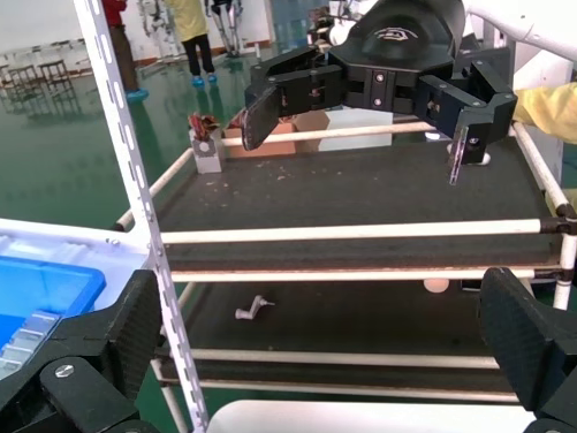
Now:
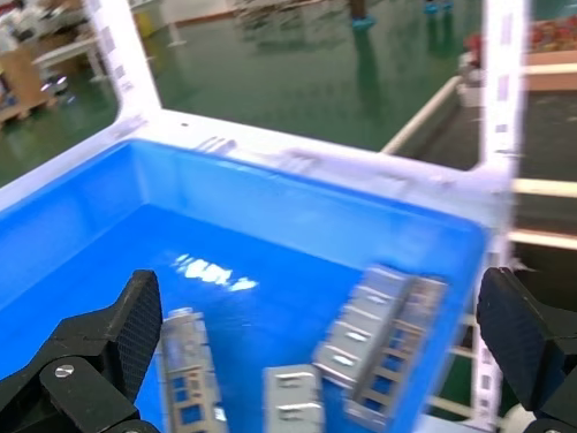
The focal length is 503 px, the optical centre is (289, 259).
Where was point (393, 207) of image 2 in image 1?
[41, 267]
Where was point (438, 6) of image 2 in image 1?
[204, 79]
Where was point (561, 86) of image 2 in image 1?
[274, 152]
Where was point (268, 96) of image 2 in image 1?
[41, 168]
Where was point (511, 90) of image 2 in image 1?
[134, 174]
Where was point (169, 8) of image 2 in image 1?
out of view
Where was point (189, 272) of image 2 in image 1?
out of view
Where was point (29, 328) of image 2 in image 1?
out of view
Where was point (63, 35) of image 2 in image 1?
out of view
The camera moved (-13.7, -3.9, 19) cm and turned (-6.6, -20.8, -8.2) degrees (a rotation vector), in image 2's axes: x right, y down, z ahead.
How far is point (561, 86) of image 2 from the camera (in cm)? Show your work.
Same point in image 1: (274, 152)
Lens distortion: small
Corrected for the turn = (274, 152) rotated by (6.6, 20.8, 8.2) degrees = (487, 93)
Parallax in x = 487 - 561 = -74 px
Pixels from centre = 487 - 289 = 198 px
Depth = (focal length · move right - pixels from centre · move ahead) / parallax = (503 · (-13.7) - 198 · 19) / (-74) = (-6891.1 - 3762) / (-74) = -10653.1 / (-74) = 144.0 cm
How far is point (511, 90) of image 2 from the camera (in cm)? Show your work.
Same point in image 1: (134, 174)
Lens distortion: small
Corrected for the turn = (134, 174) rotated by (6.6, 20.8, 8.2) degrees = (337, 109)
Parallax in x = 337 - 511 = -174 px
Pixels from centre = 337 - 289 = 48 px
Depth = (focal length · move right - pixels from centre · move ahead) / parallax = (503 · (-13.7) - 48 · 19) / (-174) = (-6891.1 - 912) / (-174) = -7803.1 / (-174) = 44.8 cm
